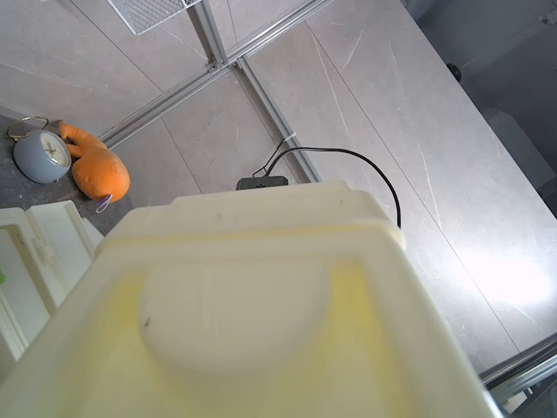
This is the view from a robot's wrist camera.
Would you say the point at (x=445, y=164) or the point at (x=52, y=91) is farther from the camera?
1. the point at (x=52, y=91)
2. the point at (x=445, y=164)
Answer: 2. the point at (x=445, y=164)
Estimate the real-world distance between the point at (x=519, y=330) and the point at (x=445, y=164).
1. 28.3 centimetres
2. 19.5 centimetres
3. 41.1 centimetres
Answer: 3. 41.1 centimetres
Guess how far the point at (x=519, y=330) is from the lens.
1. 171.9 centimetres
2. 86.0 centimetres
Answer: 2. 86.0 centimetres
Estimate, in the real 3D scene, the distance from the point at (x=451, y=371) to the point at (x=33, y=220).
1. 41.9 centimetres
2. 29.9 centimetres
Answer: 1. 41.9 centimetres
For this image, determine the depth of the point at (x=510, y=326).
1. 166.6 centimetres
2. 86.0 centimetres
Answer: 2. 86.0 centimetres
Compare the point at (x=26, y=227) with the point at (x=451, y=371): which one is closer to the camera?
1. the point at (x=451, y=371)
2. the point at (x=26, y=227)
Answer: 1. the point at (x=451, y=371)
